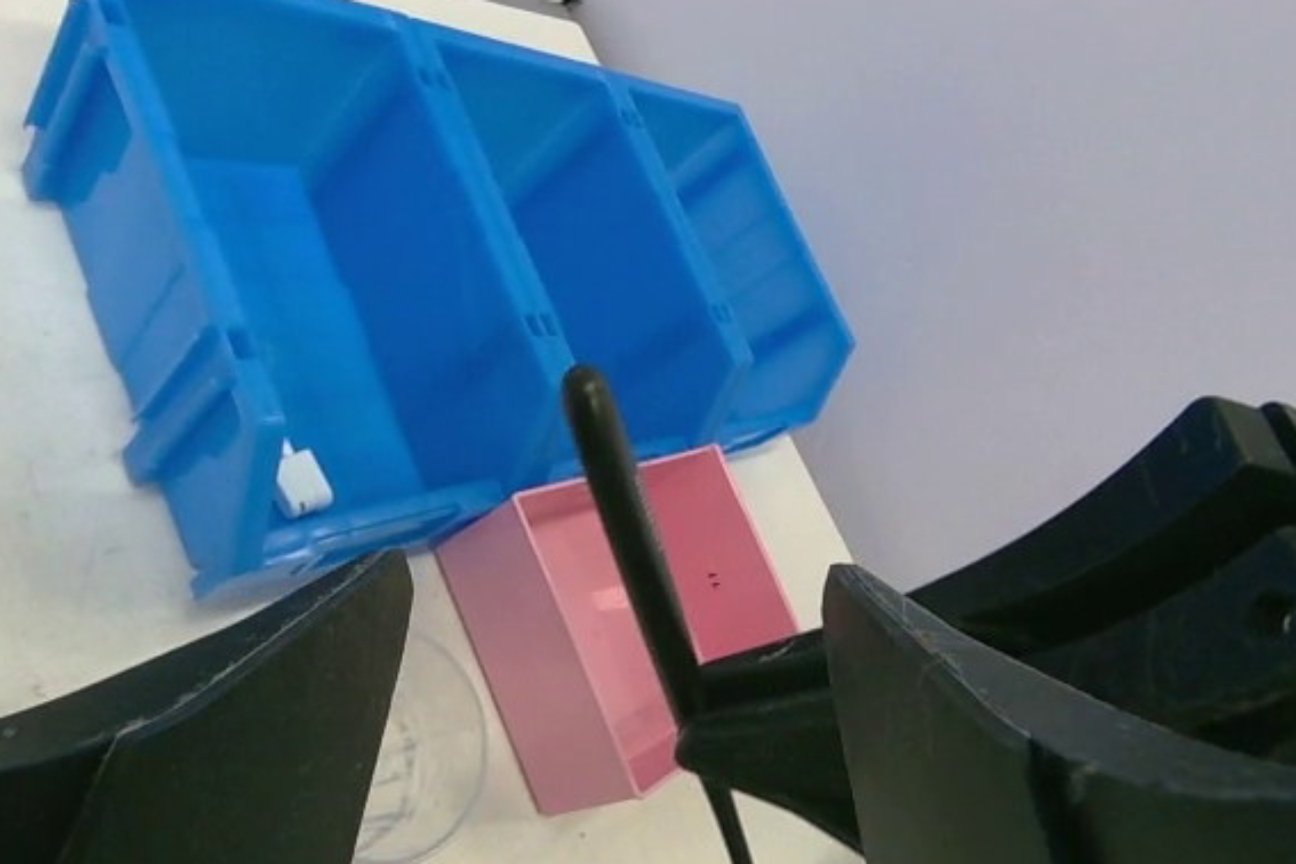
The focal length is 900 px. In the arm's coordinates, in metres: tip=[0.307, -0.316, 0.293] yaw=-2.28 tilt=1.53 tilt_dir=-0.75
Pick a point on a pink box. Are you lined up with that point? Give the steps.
Pink box: pixel (533, 577)
Going straight down, the gripper lands at: (93, 849)
Gap right in the picture ≈ 0.126 m
Gap up in the picture ≈ 0.131 m
Picture right, in the arm's axes = (cos(yaw), sin(yaw)) = (cos(-2.28), sin(-2.28)) = (-0.651, -0.759)
Picture up, in the arm's axes = (-sin(yaw), cos(yaw)) = (0.759, -0.651)
Move = gap right × picture right + gap up × picture up = 0.126 × (-0.651, -0.759) + 0.131 × (0.759, -0.651) = (0.017, -0.181) m
New position = tip + move = (0.307, -0.316) + (0.017, -0.181) = (0.324, -0.497) m
Distance to move = √(0.017² + (-0.181)²) = 0.182 m
Lined up (within 0.02 m)? 0.182 ≥ 0.02, so no
